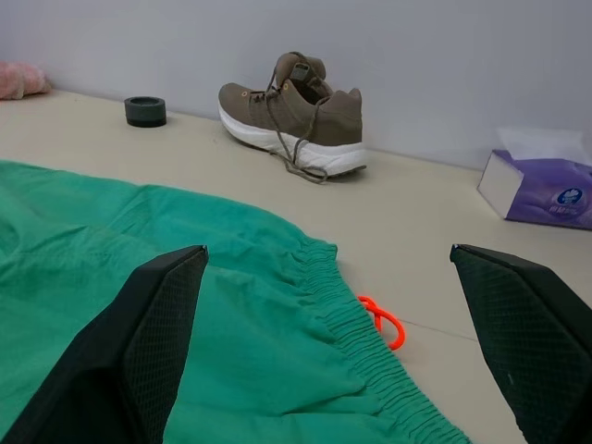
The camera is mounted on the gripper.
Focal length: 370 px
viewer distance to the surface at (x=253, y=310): 9.4 inches
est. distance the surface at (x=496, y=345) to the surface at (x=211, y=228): 11.0 inches
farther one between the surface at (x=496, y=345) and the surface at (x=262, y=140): The surface at (x=262, y=140)
